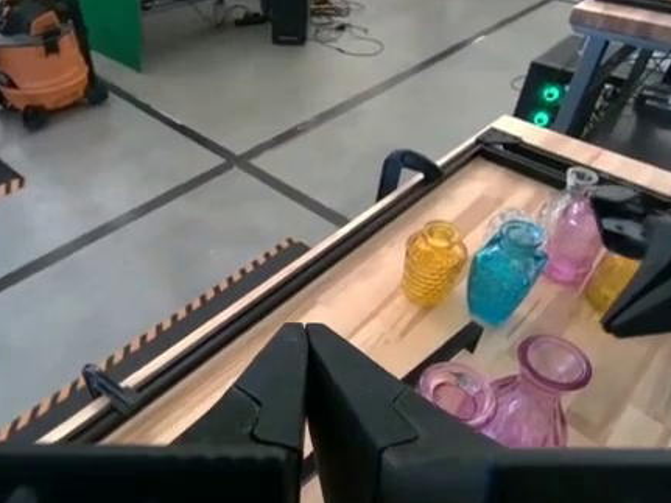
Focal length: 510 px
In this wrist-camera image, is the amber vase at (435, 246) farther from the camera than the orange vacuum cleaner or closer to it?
closer
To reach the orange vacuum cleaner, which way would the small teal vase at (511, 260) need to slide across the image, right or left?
left
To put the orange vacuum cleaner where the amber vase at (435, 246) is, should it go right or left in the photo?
right
